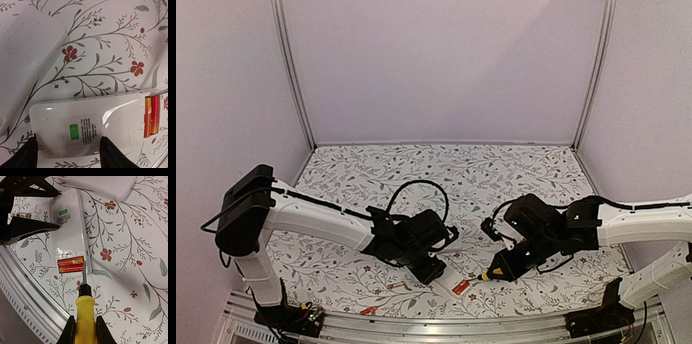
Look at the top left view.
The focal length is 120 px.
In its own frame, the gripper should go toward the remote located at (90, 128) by 0.02 m to the right and 0.01 m up.
